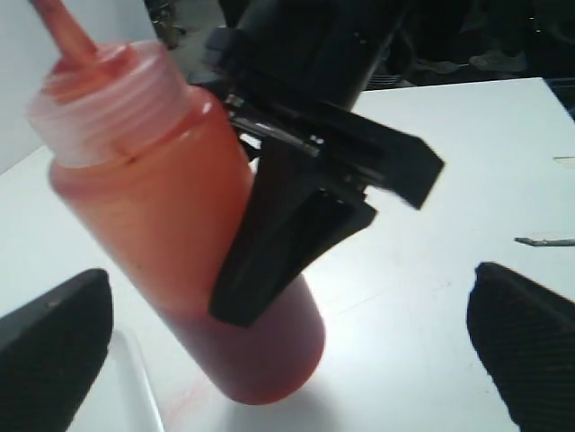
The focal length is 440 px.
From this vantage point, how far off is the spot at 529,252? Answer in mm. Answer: 328 mm
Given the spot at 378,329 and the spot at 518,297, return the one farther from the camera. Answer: the spot at 378,329
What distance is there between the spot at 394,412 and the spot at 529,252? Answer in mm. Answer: 166 mm
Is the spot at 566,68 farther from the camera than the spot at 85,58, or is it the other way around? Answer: the spot at 566,68
